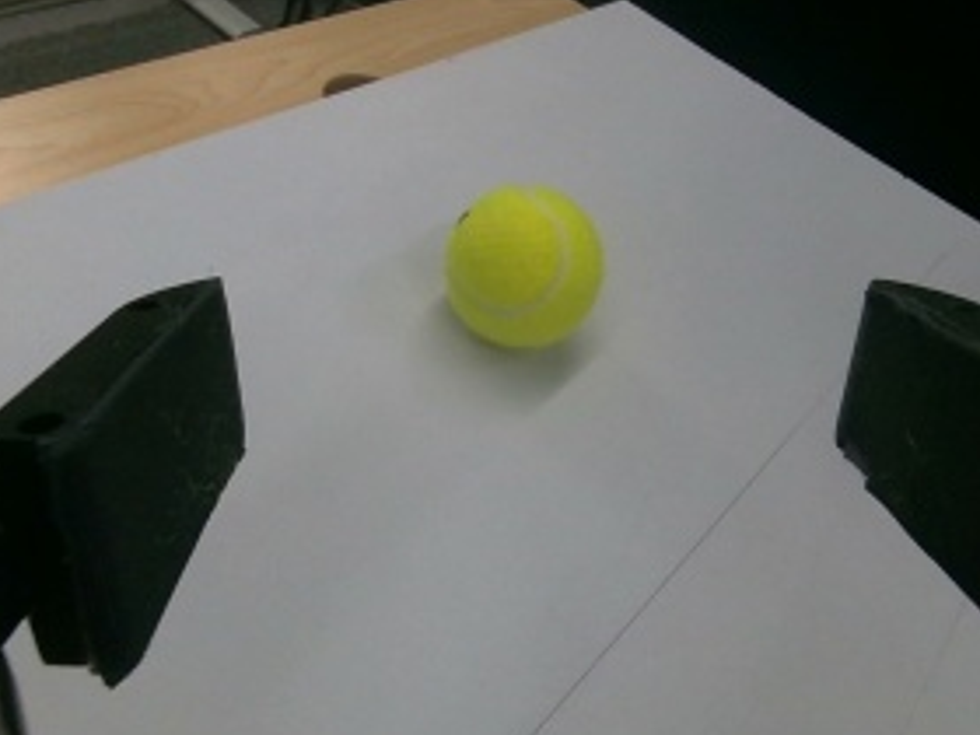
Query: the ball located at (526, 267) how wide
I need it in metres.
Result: ~0.062 metres
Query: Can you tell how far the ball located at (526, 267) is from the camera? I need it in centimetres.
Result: ~28.6 centimetres
